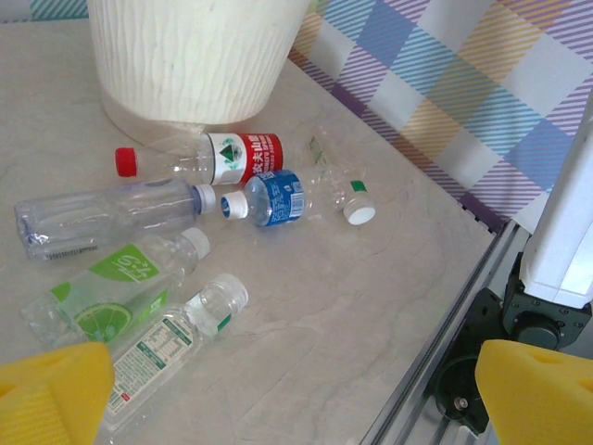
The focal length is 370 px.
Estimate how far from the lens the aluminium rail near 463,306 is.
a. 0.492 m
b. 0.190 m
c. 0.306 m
a. 0.492 m
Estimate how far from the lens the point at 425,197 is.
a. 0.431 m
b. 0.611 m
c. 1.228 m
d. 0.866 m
b. 0.611 m
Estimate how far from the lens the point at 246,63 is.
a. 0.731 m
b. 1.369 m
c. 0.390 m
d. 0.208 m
c. 0.390 m
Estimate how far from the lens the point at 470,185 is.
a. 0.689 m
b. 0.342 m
a. 0.689 m
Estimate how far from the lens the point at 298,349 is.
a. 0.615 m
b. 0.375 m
b. 0.375 m
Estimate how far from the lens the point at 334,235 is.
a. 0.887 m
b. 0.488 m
b. 0.488 m
